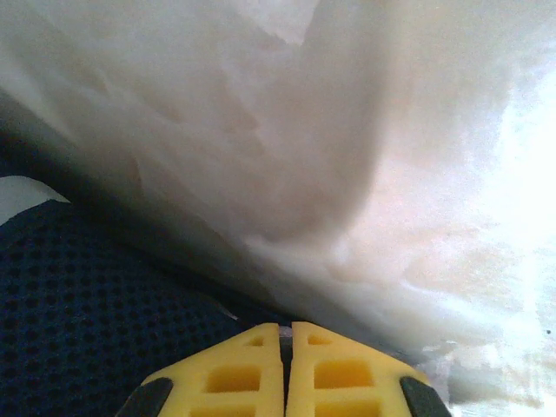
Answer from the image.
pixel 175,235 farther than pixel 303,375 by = 0.068 meters.
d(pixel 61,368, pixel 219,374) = 0.042 meters.
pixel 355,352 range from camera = 0.072 meters.
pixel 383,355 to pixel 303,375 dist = 0.019 meters.
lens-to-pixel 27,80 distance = 0.079 meters.
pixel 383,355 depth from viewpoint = 0.071 meters.
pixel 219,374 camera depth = 0.070 meters.
